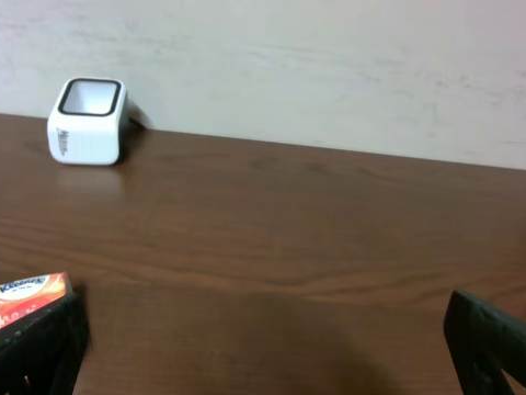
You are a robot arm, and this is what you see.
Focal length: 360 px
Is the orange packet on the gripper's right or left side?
left
